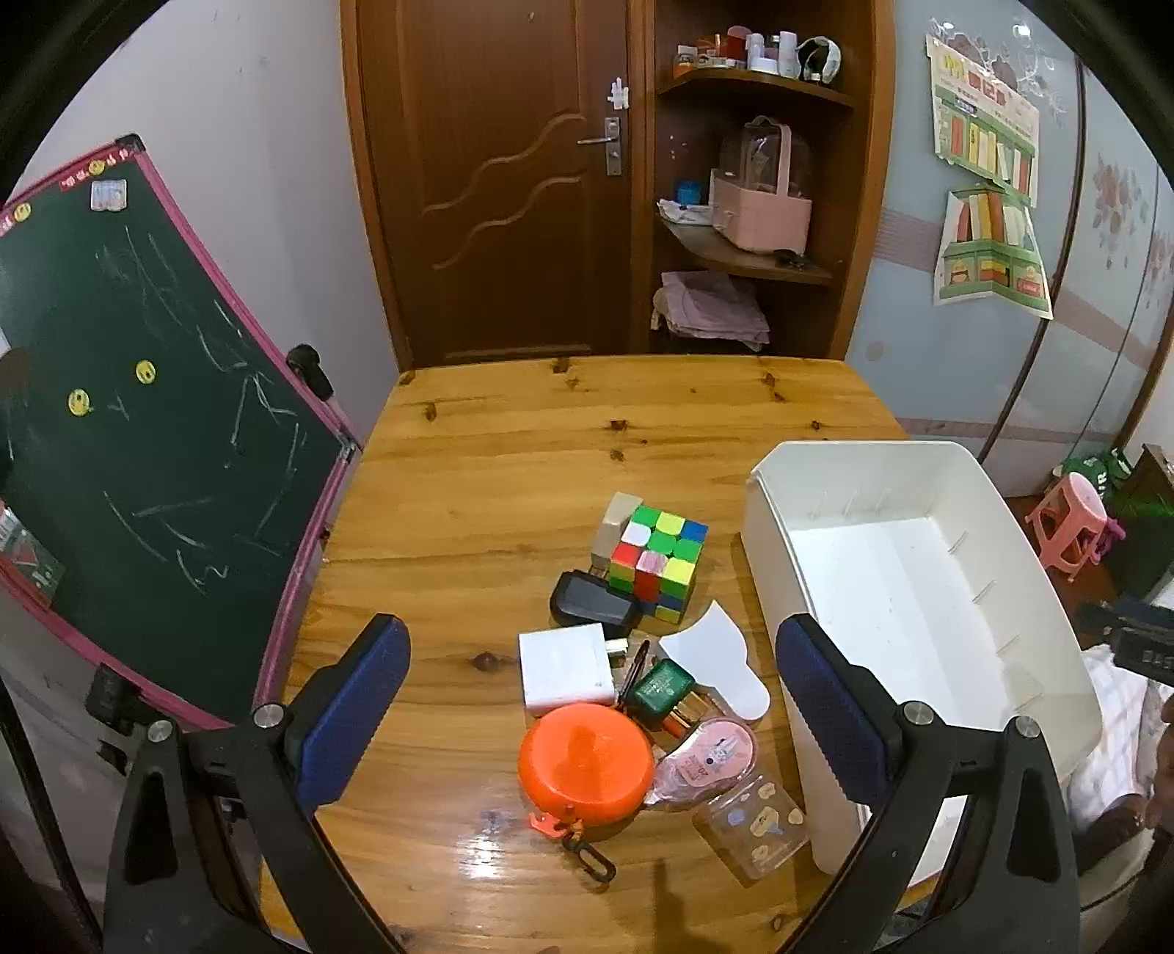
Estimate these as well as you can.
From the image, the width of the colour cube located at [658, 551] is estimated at 6 centimetres.
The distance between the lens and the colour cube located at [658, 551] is 29 centimetres.
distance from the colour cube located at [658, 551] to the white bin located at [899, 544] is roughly 25 centimetres
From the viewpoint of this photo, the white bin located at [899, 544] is 35 centimetres away.
